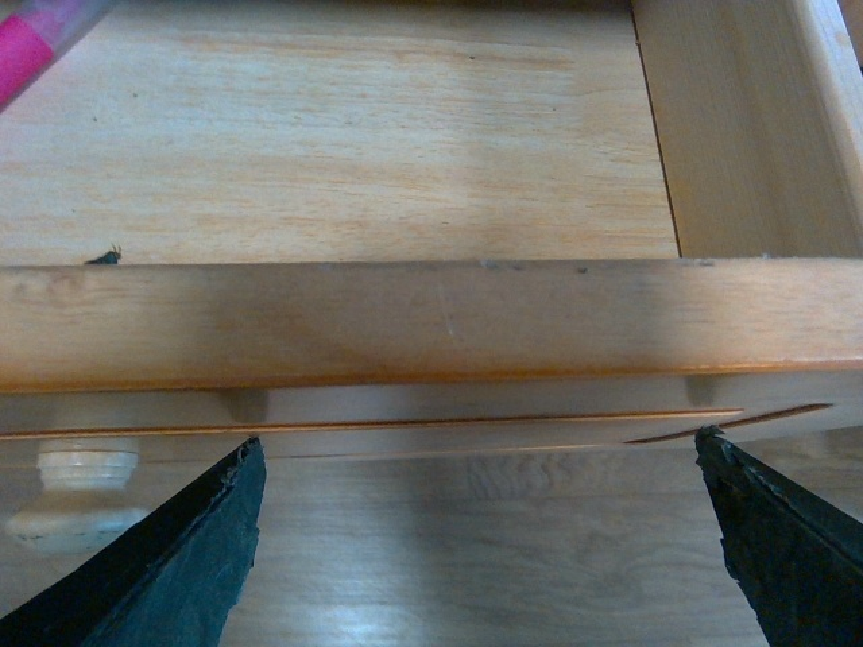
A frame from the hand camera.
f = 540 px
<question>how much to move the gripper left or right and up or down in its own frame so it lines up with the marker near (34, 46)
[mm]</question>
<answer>You'd move 157 mm left and 62 mm up.</answer>
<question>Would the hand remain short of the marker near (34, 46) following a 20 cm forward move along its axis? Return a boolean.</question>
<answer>false</answer>
